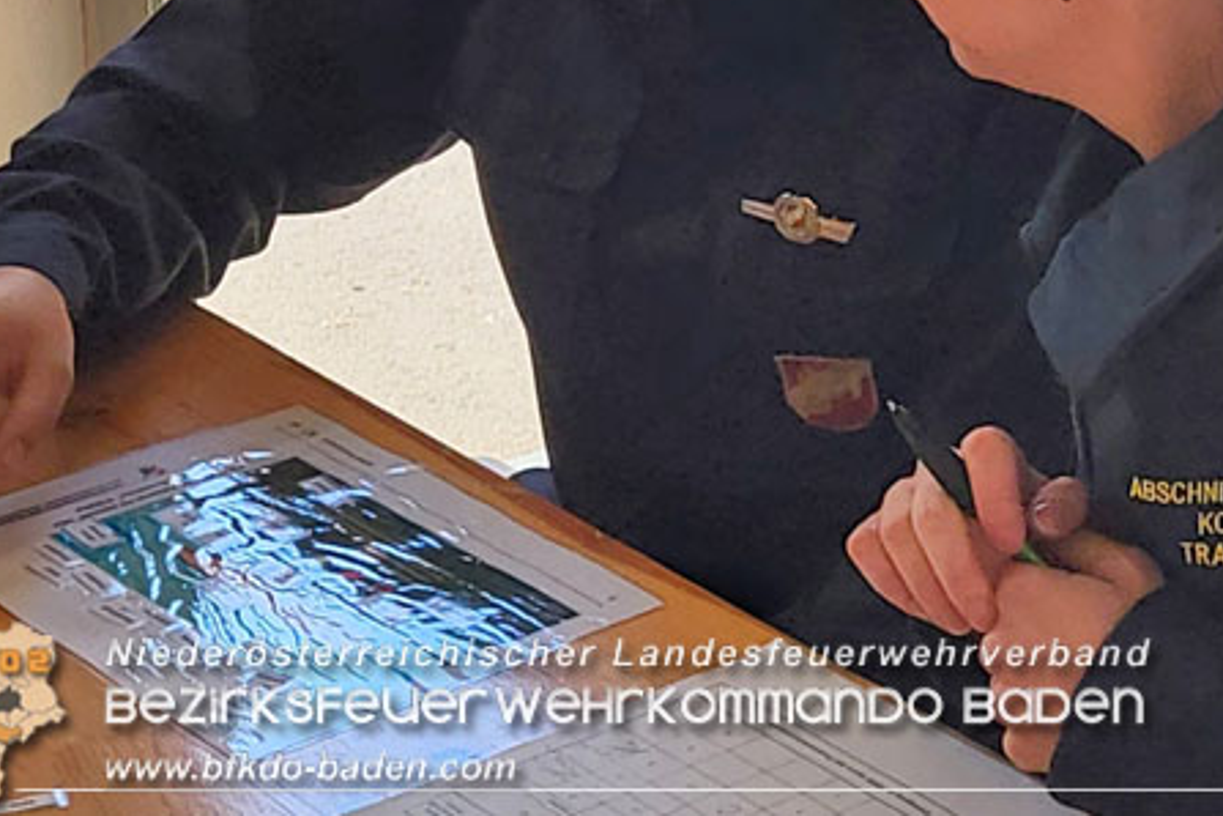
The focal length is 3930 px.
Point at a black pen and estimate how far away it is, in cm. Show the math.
Location: (948, 469)
Edges: (887, 398), (1043, 565)
Span in pixels = √((1043 - 887)² + (565 - 398)²) = 229 px
Actual span ≈ 9.6 cm
Distance from the camera = focal length · actual span / span in pixels = 3930 · 9.6 / 229 = 164.8 cm
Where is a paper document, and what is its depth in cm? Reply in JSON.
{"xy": [277, 573], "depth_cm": 170.8}
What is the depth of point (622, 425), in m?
1.97
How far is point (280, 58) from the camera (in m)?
2.02
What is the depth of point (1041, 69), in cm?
169.4
